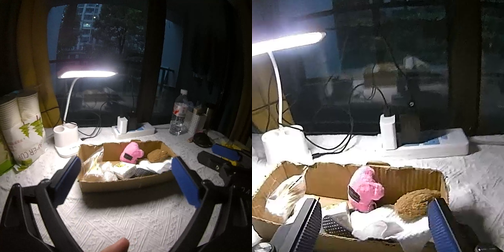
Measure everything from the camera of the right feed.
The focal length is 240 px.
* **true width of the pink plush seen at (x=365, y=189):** 5 centimetres.
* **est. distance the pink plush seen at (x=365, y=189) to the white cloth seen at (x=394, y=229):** 10 centimetres.
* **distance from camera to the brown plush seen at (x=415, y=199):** 28 centimetres.
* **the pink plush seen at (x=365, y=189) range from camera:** 32 centimetres.
